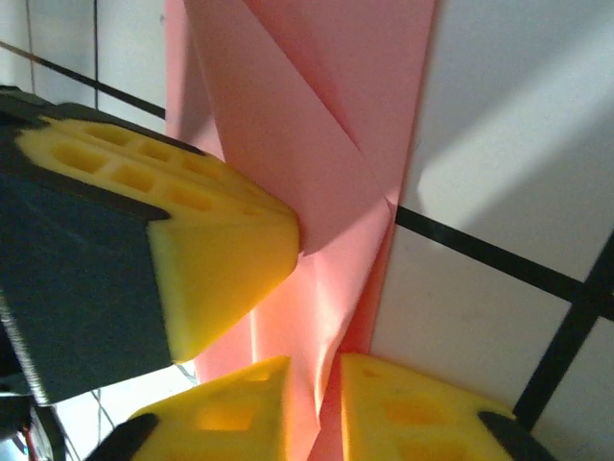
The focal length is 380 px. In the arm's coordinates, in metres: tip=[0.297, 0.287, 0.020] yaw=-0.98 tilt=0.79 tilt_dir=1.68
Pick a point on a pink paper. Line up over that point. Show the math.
Pink paper: at (312, 81)
Where the gripper would land: (332, 364)
Error right in the image ≈ -0.004 m
Error up in the image ≈ 0.070 m
Image right, in the arm's axes = (cos(yaw), sin(yaw)) = (cos(-0.98), sin(-0.98)) = (0.557, -0.830)
Image up, in the arm's axes = (-sin(yaw), cos(yaw)) = (0.830, 0.557)
Move = error right · image right + error up · image up = -0.004 · (0.557, -0.830) + 0.070 · (0.830, 0.557) = (0.056, 0.042) m
Target = tip + move = (0.297, 0.287) + (0.056, 0.042) = (0.353, 0.329) m
Length of the move = √(0.056² + 0.042²) = 0.070 m
Lined up before the move (within 0.02 m)? 0.070 ≥ 0.02, so no
